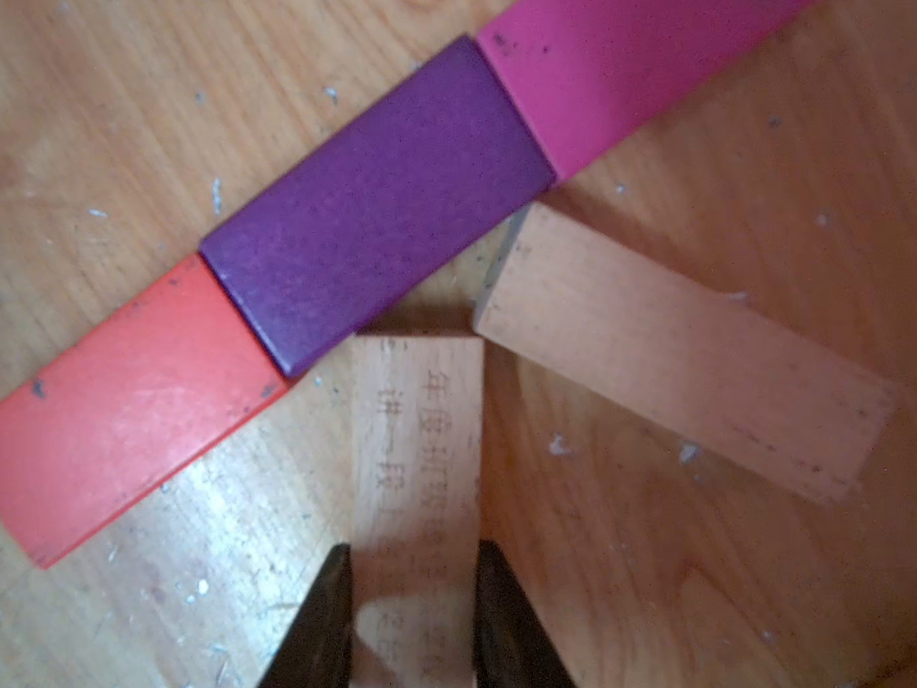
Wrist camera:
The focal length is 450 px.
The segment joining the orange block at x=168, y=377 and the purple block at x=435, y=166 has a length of 61 mm.
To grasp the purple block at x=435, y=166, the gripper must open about 28 mm.
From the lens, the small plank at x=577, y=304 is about 81 mm away.
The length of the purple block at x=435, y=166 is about 59 mm.
